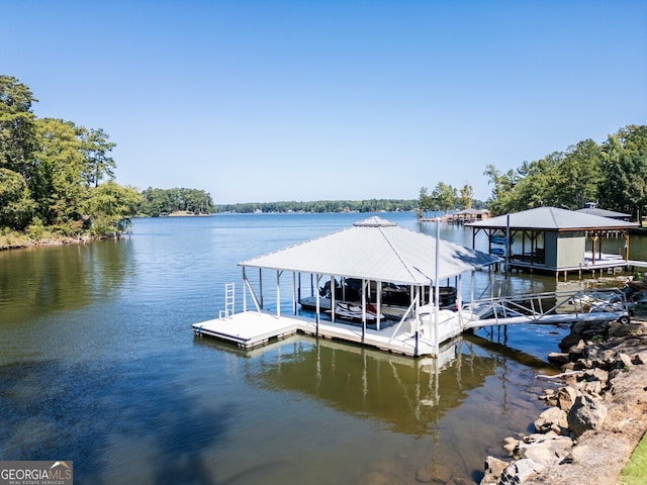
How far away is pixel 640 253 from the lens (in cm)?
3888

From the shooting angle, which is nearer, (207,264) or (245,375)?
(245,375)

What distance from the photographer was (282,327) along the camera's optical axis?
17156 mm

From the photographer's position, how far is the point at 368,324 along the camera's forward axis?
55.9 ft

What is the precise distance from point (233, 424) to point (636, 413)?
8.38 m

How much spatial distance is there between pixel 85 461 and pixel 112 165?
69.1 meters

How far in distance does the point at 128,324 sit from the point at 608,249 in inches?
1690

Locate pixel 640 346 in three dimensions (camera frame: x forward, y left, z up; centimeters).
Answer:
(1231, -854, -279)

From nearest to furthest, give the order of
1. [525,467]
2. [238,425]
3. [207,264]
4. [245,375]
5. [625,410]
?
[525,467] → [625,410] → [238,425] → [245,375] → [207,264]

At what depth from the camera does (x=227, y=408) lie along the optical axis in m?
11.7

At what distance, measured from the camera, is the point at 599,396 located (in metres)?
10.4

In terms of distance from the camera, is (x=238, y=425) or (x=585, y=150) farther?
(x=585, y=150)

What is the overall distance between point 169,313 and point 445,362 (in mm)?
13294

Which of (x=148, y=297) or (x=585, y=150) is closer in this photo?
(x=148, y=297)

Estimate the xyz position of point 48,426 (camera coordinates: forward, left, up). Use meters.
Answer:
(10.75, 6.48, -4.34)

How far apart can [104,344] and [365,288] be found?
1008cm

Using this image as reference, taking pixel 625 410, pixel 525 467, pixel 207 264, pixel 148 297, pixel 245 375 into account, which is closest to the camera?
pixel 525 467

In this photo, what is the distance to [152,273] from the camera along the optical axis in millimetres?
34438

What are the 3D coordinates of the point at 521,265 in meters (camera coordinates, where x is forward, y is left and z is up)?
(31.45, -13.60, -1.57)

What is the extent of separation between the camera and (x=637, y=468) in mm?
6660

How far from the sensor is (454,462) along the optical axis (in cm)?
903

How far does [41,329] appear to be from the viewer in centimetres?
1908

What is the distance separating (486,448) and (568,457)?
7.51 feet
